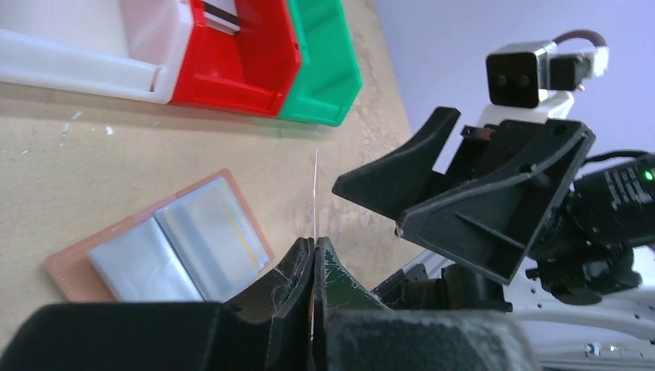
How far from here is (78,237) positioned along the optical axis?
218mm

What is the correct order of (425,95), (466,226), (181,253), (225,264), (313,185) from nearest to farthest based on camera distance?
1. (466,226)
2. (181,253)
3. (225,264)
4. (313,185)
5. (425,95)

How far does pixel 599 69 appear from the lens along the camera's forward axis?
0.23m

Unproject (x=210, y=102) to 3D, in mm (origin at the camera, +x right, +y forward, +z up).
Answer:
(-106, 288, 75)

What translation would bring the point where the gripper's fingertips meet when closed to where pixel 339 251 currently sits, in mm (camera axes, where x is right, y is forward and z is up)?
(17, 289, -58)

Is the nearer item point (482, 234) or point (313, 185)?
point (482, 234)

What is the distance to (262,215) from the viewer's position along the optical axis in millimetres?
349

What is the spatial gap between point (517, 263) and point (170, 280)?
0.770 feet

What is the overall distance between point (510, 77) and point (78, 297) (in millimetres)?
328

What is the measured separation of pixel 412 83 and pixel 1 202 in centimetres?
72.5

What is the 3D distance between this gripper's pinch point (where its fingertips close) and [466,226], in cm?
8.7

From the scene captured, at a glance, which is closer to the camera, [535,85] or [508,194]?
[508,194]

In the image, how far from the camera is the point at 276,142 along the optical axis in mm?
392

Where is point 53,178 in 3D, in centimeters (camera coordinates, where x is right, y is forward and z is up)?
(-18.3, 21.5, 0.6)

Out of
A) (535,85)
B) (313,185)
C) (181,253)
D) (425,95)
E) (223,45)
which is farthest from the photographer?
(425,95)

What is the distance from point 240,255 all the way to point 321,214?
0.15m

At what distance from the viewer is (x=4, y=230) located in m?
0.19

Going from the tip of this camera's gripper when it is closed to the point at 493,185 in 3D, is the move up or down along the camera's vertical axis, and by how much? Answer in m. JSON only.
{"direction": "up", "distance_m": 0.027}

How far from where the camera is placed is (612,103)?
1.825ft

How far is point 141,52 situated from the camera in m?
0.26

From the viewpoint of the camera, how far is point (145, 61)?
25.6 centimetres

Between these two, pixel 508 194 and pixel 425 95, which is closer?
pixel 508 194

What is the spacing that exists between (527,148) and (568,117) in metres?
0.52

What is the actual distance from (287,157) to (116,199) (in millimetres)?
196

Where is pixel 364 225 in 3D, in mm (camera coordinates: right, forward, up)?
(49, 504, -55)

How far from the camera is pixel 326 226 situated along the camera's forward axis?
42.8 cm

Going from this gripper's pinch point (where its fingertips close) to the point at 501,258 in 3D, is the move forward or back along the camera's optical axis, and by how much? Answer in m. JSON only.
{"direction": "forward", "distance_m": 0.042}
